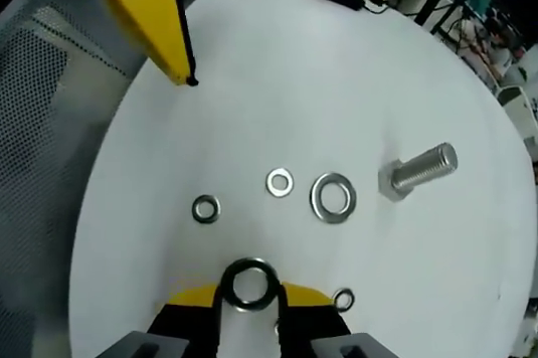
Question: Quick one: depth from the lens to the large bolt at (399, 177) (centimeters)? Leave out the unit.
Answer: 12.3

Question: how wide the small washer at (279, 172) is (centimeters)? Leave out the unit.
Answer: 1.8

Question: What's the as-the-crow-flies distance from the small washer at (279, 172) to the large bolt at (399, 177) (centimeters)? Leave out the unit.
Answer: 9.1

